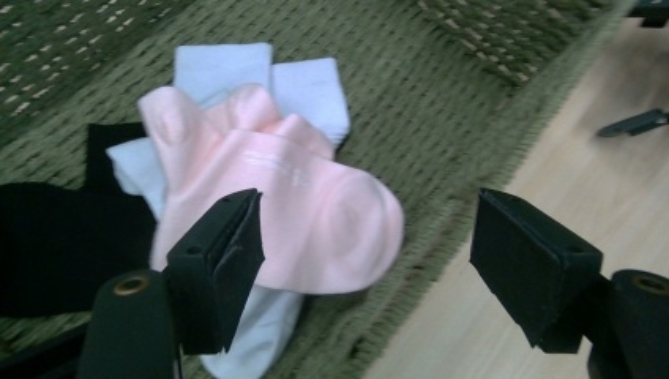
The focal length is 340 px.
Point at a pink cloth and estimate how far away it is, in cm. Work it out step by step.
Location: (330, 209)
Edge pixels: (271, 100), (271, 286)
Apparent size = 286 - 100 = 186 px
Physical size ~ 10.4 cm
Depth = focal length * physical size / apparent size = 340 * 10.4 / 186 = 19.0 cm
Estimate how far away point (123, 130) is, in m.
0.23
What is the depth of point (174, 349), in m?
0.05
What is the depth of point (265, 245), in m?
0.17
